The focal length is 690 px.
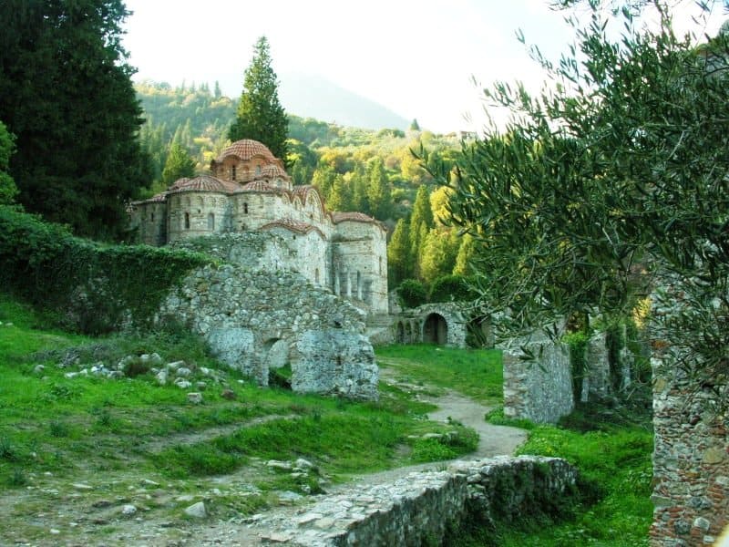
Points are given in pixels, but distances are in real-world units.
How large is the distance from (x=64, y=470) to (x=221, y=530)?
2094 mm

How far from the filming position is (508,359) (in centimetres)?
1545

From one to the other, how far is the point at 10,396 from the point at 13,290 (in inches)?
283

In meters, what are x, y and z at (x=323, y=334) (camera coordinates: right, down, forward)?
(-0.88, 1.29, 14.76)

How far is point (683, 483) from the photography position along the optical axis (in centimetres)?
691

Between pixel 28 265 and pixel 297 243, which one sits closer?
pixel 28 265

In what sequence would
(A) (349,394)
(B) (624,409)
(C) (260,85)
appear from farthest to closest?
(C) (260,85), (B) (624,409), (A) (349,394)

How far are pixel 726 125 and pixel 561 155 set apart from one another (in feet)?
3.83

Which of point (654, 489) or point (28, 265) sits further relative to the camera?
point (28, 265)

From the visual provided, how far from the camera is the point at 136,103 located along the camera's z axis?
25156 millimetres

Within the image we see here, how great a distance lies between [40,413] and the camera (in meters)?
8.46

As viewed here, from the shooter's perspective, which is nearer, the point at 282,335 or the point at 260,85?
the point at 282,335

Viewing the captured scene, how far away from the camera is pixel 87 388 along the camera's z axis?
32.6ft

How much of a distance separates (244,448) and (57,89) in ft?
57.7

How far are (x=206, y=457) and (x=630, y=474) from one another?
638cm

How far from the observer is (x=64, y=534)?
5121 mm

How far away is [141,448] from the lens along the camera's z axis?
26.1 feet

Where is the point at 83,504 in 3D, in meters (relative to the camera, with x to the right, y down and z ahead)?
(-2.37, 1.95, 5.83)

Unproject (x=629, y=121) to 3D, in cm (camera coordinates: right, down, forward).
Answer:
(202, -116, 528)

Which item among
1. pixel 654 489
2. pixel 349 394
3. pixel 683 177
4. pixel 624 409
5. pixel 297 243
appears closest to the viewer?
pixel 683 177

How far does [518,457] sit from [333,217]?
3135 centimetres

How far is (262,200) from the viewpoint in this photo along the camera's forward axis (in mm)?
29906

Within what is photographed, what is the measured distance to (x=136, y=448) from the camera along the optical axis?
795cm
